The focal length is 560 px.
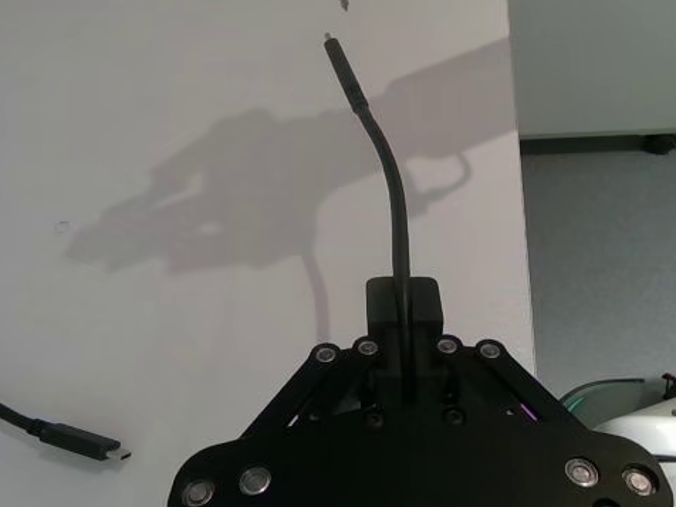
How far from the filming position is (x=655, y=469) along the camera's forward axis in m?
0.103

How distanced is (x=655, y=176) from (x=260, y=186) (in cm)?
159.6

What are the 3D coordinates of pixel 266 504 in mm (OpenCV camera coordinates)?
(-13, 45, 104)

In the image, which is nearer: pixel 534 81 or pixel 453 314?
pixel 453 314

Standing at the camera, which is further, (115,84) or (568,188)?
(568,188)

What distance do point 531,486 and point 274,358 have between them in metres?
0.143

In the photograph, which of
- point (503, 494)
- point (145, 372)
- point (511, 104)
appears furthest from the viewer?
point (511, 104)

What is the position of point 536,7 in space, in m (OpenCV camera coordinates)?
(0.421, -0.523, 1.137)

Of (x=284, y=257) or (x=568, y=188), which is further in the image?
(x=568, y=188)

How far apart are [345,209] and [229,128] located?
82mm

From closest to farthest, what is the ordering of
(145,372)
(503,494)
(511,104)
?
(503,494) < (145,372) < (511,104)

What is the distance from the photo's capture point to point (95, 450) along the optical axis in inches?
8.28

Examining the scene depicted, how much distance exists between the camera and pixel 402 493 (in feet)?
0.338

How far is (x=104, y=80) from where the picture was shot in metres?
0.324

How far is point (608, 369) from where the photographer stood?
1244 mm

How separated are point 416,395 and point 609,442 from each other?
2.00 inches

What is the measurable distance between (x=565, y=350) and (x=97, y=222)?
121.3cm

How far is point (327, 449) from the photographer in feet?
0.370

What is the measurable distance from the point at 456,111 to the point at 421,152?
0.035 meters

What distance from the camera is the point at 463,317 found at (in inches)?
9.18

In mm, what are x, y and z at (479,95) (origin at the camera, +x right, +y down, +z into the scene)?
(77, -86, 298)

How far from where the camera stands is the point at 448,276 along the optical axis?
0.244m

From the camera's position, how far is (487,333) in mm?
229
